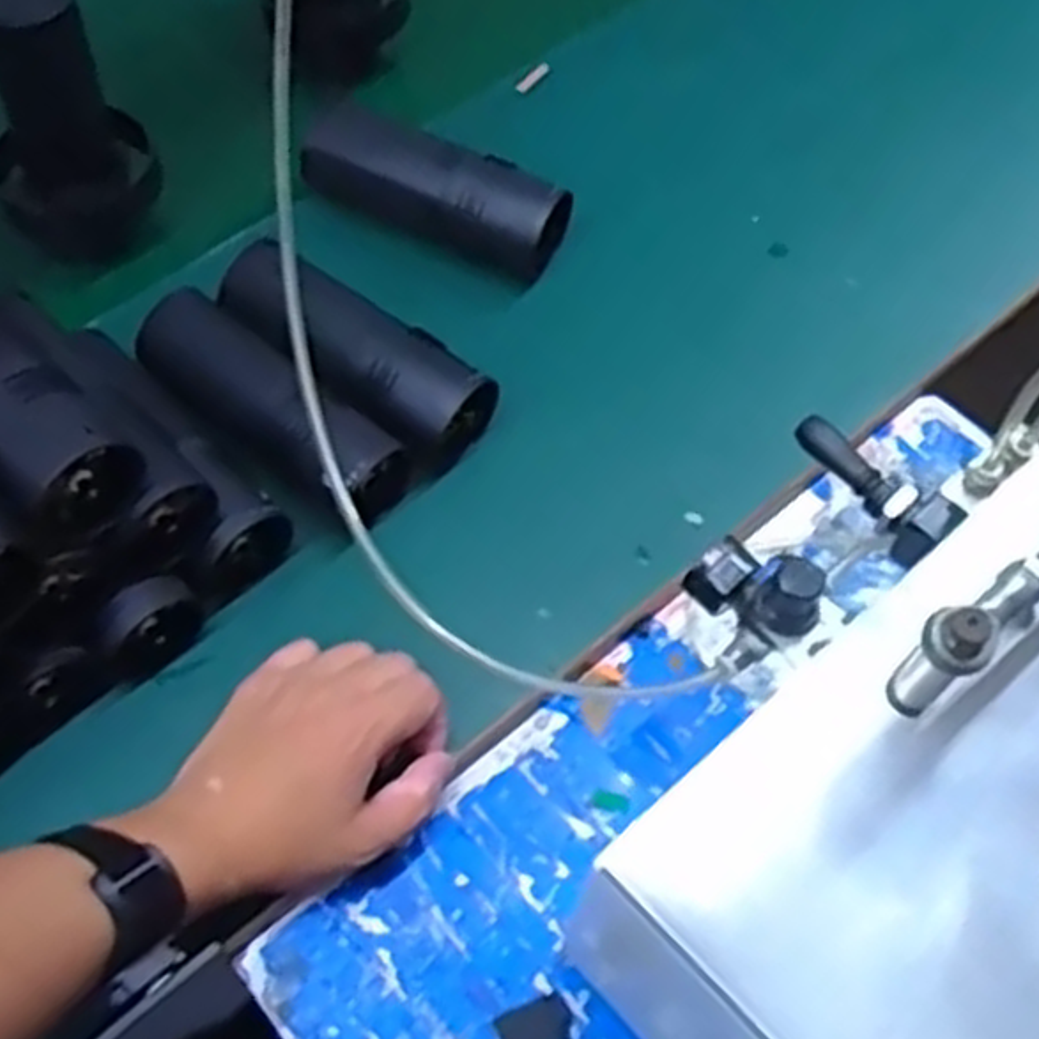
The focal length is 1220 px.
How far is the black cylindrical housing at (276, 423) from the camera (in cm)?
65.6
